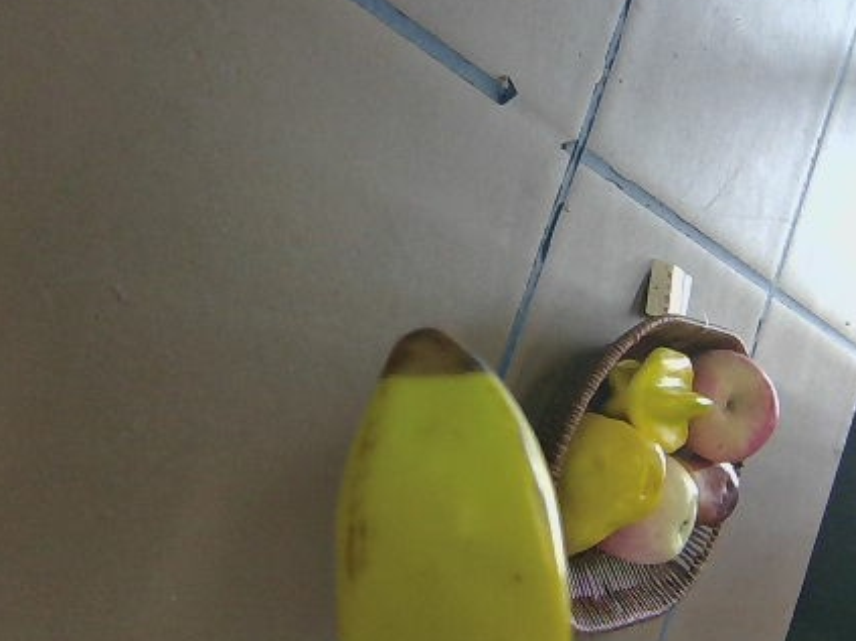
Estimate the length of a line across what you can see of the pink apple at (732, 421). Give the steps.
Physical size ≈ 8.1 cm
Edge pixels: (730, 461), (738, 352)
Size in pixels = √((738 − 730)² + (461 − 352)²) = 109 px
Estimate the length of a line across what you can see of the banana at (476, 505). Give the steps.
Physical size ≈ 3.2 cm
Edge pixels: (340, 505), (555, 505)
Size in pixels = 555 − 340 = 215 px
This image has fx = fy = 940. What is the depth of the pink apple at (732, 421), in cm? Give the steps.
Distance = focal length × physical size / size in pixels = 940 × 8.1 / 109 = 69.9 cm
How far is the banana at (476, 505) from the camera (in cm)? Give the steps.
Distance = focal length × physical size / size in pixels = 940 × 3.2 / 215 = 14.0 cm
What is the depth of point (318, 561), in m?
0.50
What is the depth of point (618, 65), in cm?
62.0
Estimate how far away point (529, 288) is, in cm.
59.6
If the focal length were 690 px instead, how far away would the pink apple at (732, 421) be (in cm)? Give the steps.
Distance = focal length × physical size / size in pixels = 690 × 8.1 / 109 = 51.3 cm
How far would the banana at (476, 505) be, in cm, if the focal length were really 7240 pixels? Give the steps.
Distance = focal length × physical size / size in pixels = 7240 × 3.2 / 215 = 107.8 cm
